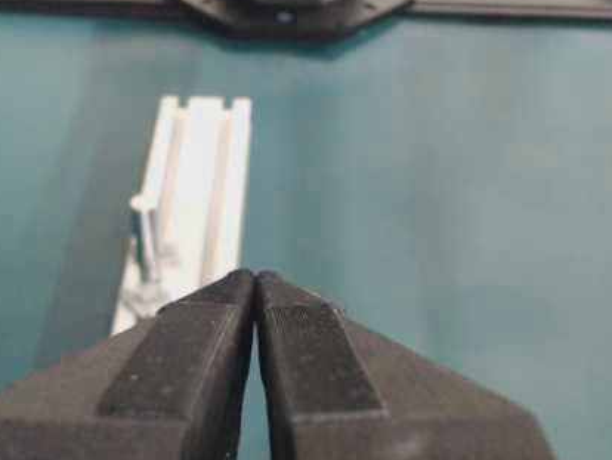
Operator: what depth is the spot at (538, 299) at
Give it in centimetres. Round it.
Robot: 51cm from the camera.
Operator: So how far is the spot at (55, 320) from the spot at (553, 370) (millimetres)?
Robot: Best guess: 251mm.
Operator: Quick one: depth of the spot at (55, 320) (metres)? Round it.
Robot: About 0.48m from the camera.
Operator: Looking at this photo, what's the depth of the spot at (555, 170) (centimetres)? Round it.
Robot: 62cm.
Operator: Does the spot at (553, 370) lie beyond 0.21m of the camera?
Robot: yep
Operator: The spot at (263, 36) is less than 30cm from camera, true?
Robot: nope
